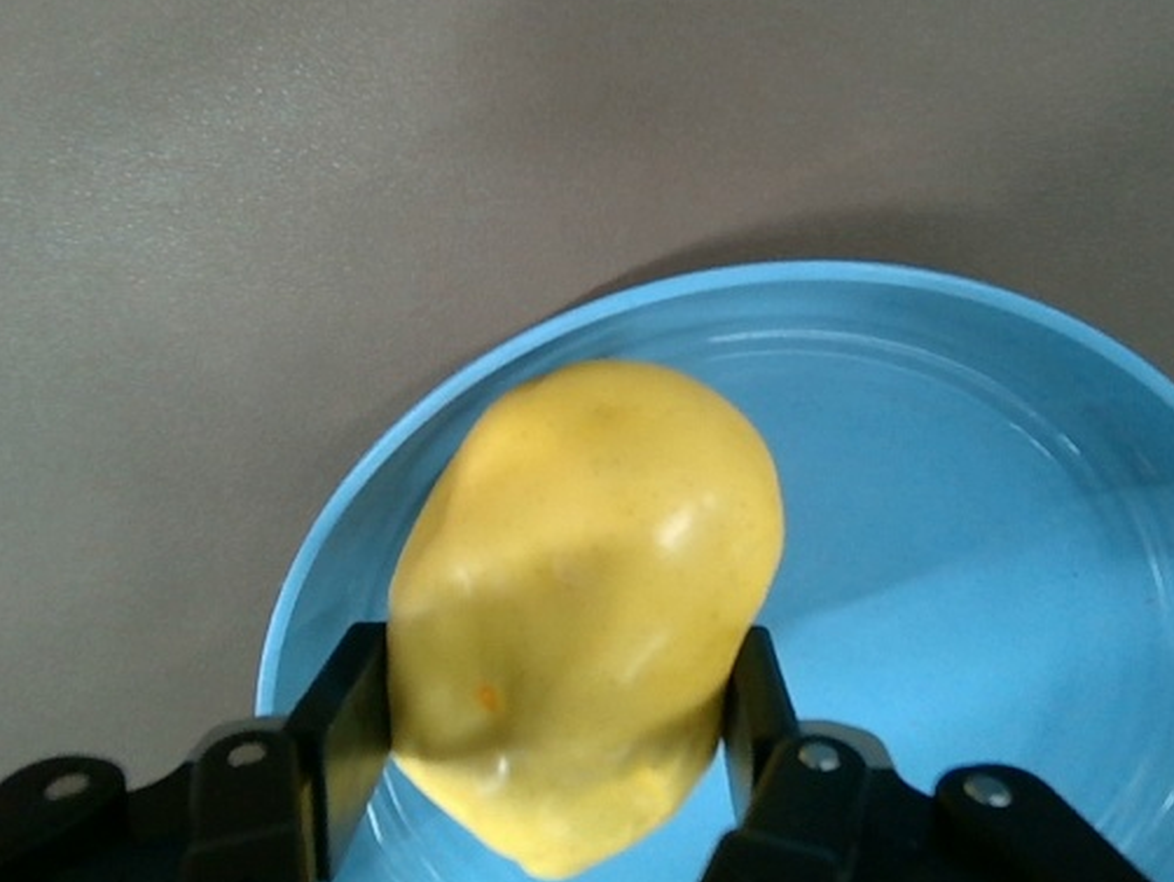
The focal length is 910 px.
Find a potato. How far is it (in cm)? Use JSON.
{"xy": [583, 609], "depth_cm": 13.4}
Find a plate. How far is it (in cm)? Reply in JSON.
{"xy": [1037, 504], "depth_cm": 17.7}
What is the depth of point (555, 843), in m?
0.142
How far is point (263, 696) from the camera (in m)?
0.171
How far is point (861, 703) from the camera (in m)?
0.190
